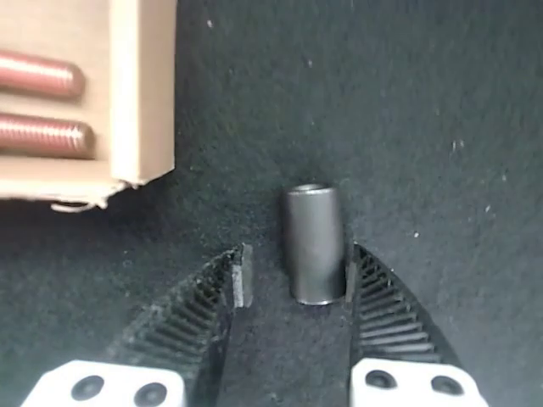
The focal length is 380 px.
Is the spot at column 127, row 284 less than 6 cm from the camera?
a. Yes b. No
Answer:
b
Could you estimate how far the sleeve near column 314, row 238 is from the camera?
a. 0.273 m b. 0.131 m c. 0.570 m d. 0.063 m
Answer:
b
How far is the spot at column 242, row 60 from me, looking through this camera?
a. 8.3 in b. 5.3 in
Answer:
b
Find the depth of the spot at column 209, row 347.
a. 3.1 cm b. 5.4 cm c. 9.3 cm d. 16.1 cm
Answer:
c
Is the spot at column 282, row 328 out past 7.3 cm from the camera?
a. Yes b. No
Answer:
a
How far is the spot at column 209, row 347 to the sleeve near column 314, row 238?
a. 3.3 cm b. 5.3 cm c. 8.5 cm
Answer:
b
